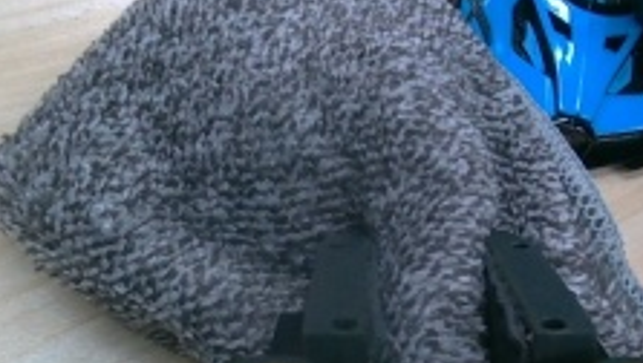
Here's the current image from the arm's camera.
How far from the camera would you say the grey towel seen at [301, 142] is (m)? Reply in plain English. In this image, the depth of the grey towel seen at [301, 142] is roughly 0.092 metres.
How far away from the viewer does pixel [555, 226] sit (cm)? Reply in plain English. The z-distance from the camera to pixel [555, 226] is 9.3 centimetres.
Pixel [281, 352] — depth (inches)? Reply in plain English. The range from the camera to pixel [281, 352] is 3.0 inches.
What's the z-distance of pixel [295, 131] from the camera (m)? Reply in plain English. The z-distance from the camera to pixel [295, 131] is 0.092 metres.
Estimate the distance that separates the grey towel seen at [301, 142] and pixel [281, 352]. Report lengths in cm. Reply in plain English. The straight-line distance between the grey towel seen at [301, 142] and pixel [281, 352] is 3.1 centimetres.
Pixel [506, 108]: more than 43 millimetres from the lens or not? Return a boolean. True
